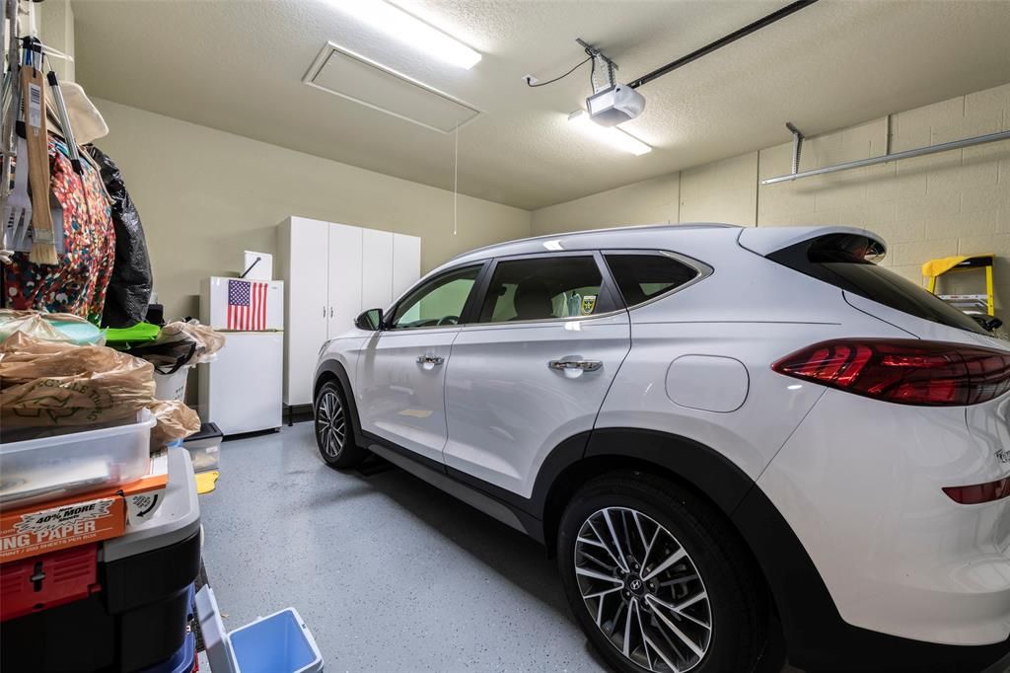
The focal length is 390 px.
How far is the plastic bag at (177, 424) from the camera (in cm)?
77.9
